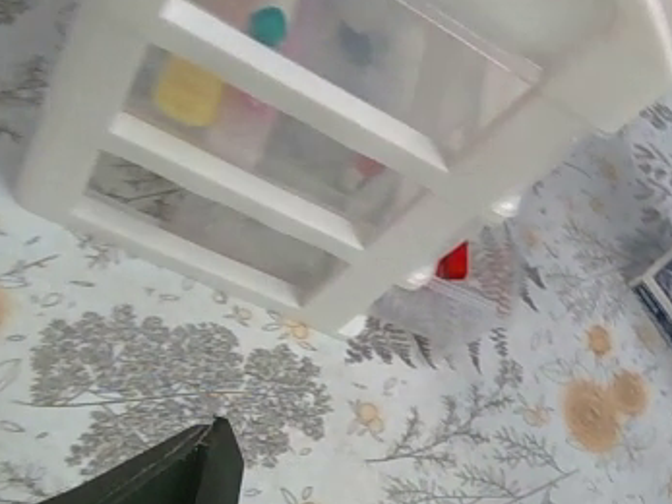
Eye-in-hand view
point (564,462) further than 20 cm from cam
Yes.
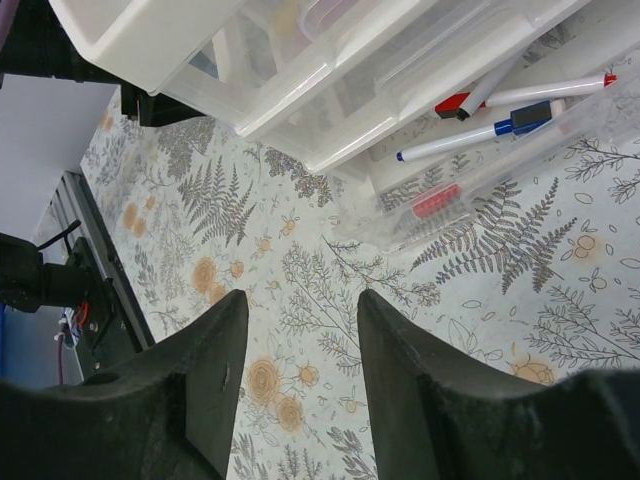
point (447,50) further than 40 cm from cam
No.
